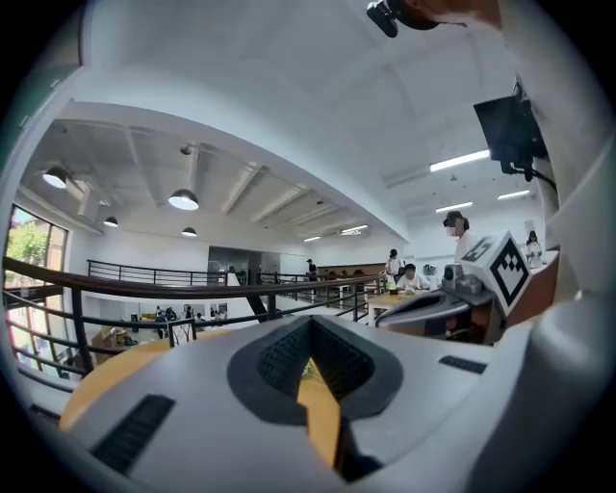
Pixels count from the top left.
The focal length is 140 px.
<question>Estimate depth: the point at (409, 330). Reply in plain English.</question>
<answer>Along the camera's viewing axis, the point at (409, 330) is 0.4 ft out.</answer>
<question>Who is nearer to the camera, the point at (313, 182) or the point at (203, 246)? Reply in plain English.</question>
<answer>Comparing the point at (313, 182) and the point at (203, 246), the smaller distance from the camera belongs to the point at (313, 182).</answer>
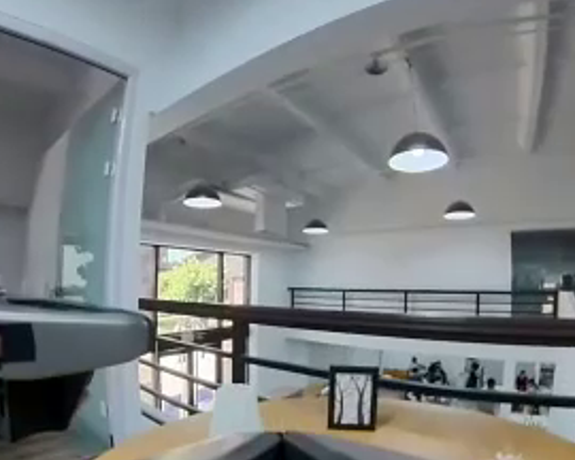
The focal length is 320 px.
<question>Estimate depth: the point at (499, 218). Reply in plain English.</question>
<answer>Along the camera's viewing axis, the point at (499, 218) is 16.3 ft out.</answer>
<question>Who is nearer to the camera, the point at (211, 54) or the point at (488, 145)? Reply in plain English.</question>
<answer>Comparing the point at (211, 54) and the point at (488, 145), the smaller distance from the camera belongs to the point at (211, 54).</answer>
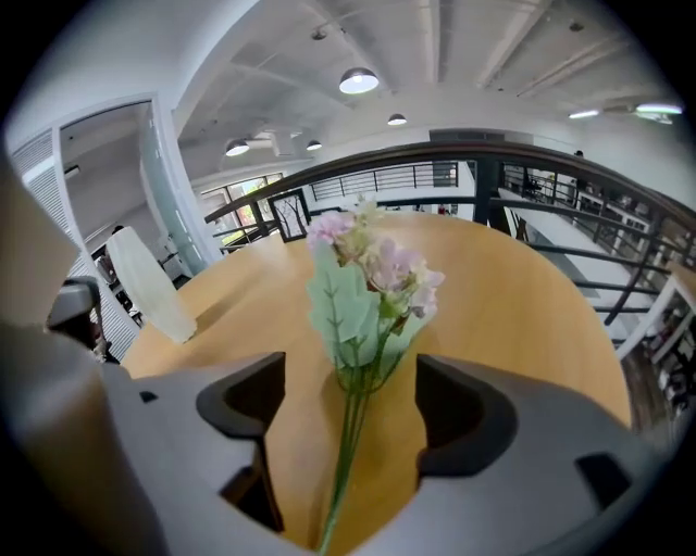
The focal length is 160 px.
<question>Estimate depth: the point at (387, 150). Reply in plain English.</question>
<answer>Along the camera's viewing axis, the point at (387, 150) is 1.8 ft out.</answer>
<question>Who is nearer to the camera, the point at (248, 381) or the point at (310, 341)? Reply in plain English.</question>
<answer>Comparing the point at (248, 381) and the point at (310, 341), the smaller distance from the camera belongs to the point at (248, 381).</answer>
